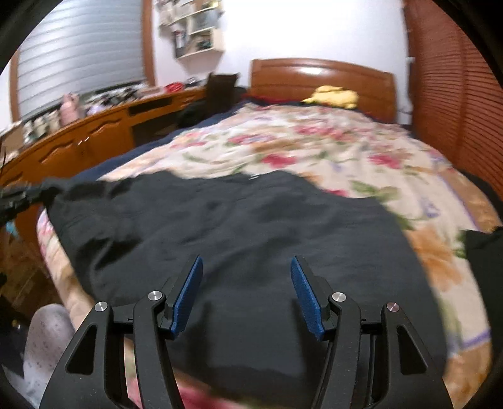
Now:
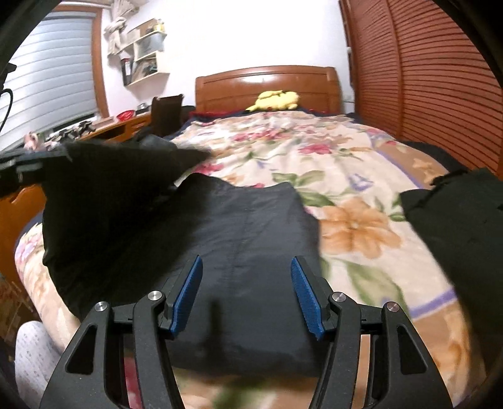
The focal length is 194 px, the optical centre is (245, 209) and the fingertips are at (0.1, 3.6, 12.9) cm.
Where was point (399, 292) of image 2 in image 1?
[458, 326]
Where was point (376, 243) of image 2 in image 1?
[445, 277]
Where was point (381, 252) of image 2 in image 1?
[449, 286]
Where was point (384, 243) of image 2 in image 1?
[450, 278]
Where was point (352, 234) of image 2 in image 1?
[430, 265]
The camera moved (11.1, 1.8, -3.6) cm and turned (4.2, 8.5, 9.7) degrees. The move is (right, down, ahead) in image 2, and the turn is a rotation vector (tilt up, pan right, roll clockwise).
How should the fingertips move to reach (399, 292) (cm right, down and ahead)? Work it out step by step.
In image 1: (458, 326)
Lens distortion: too large to triangulate
Estimated depth ≈ 15.9 cm
Right of the camera ≈ 18.2 cm
Down from the camera ≈ 9.8 cm
From the fingertips = (right, down, depth) − fingertips = (18.2, 9.8, 15.9) − (0.1, 3.6, 12.9) = (18.1, 6.2, 3.0) cm
Between the fingers? no
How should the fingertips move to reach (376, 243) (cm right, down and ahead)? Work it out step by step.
In image 1: (445, 277)
Lens distortion: too large to triangulate
Estimated depth ≈ 24.0 cm
Right of the camera ≈ 19.5 cm
Down from the camera ≈ 5.2 cm
From the fingertips = (right, down, depth) − fingertips = (19.5, 5.2, 24.0) − (0.1, 3.6, 12.9) = (19.4, 1.6, 11.1) cm
Between the fingers? no
